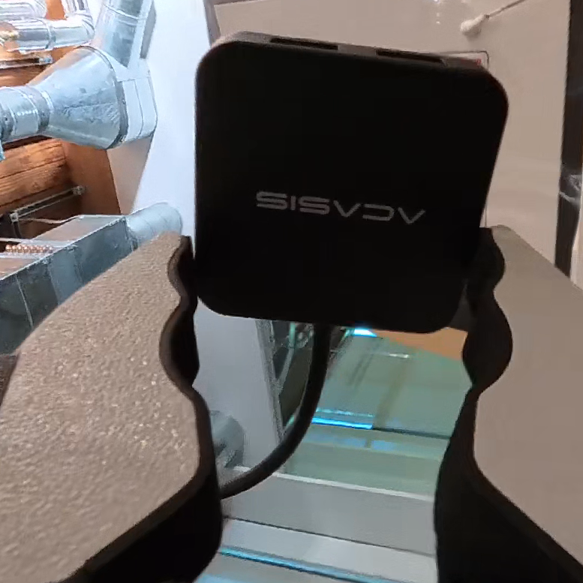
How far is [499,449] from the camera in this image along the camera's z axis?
7.5 cm

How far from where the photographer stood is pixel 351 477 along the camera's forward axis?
3.819 meters

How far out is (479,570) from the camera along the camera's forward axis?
0.236 feet

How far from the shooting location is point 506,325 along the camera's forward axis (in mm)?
95

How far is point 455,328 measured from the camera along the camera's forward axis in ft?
1.512

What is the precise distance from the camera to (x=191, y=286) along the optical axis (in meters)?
0.124

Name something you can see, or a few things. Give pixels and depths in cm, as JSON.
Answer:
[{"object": "black square switch", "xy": [347, 177], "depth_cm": 12.2}]
